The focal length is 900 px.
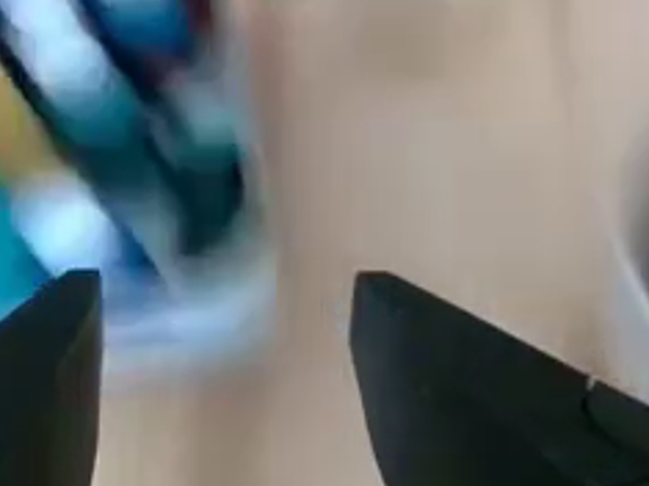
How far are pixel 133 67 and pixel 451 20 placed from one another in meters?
0.155

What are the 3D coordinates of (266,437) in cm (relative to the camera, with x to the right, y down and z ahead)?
(-2.3, 7.3, 34.9)

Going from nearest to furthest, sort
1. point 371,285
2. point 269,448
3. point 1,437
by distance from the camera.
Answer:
point 1,437, point 371,285, point 269,448

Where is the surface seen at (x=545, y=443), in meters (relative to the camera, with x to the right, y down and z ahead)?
(0.015, 0.014, 0.070)

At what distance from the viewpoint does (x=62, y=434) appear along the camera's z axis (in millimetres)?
81

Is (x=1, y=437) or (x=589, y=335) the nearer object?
(x=1, y=437)

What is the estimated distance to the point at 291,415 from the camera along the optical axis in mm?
352

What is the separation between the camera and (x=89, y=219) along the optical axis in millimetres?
279

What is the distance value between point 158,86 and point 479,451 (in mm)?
297

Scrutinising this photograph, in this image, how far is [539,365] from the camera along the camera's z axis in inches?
3.27

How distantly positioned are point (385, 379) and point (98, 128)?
0.830 feet

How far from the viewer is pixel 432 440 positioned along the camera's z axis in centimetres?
8.8

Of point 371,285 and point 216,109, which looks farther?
point 216,109

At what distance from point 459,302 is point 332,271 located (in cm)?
5.0

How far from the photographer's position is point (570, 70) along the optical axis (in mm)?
403

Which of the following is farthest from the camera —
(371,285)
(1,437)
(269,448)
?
(269,448)

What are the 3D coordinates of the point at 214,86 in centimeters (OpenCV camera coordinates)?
(-4.8, -6.7, 38.2)

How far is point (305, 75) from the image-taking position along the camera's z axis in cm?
41.8

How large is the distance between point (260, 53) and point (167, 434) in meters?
0.184

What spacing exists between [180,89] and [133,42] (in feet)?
0.093

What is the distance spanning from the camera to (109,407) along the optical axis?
14.14 inches

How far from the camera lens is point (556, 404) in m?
0.076

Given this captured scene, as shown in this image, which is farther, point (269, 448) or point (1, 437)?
point (269, 448)
